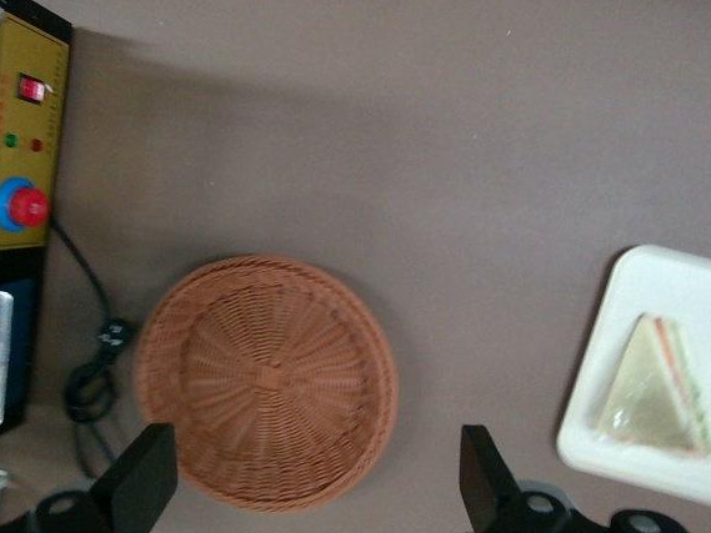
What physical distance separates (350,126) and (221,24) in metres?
0.184

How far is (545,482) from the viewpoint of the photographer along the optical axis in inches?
22.39

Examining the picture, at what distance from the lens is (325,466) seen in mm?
556

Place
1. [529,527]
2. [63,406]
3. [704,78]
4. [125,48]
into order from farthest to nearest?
[63,406] → [125,48] → [704,78] → [529,527]

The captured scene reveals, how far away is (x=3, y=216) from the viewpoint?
0.491 metres

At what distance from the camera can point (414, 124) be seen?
0.537 meters

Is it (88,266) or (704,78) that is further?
(88,266)

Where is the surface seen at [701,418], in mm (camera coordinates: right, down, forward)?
(341, 150, 470)

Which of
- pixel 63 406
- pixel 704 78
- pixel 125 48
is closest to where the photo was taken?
pixel 704 78

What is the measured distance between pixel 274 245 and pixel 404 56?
0.254 m

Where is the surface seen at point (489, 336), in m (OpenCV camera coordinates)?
(0.154, 0.081, 0.555)

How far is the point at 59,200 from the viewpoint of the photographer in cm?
57.9

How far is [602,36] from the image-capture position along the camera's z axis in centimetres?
51.1

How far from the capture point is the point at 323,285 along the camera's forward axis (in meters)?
0.503

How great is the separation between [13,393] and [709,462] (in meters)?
0.807

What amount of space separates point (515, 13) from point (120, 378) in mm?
623

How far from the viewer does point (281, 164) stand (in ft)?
1.816

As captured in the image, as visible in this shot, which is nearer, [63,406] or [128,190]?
[128,190]

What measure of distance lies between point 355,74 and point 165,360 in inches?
15.28

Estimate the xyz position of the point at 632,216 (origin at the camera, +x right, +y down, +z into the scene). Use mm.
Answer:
(304, -55, 527)

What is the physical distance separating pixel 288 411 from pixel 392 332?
155 mm

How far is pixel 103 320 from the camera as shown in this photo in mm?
591
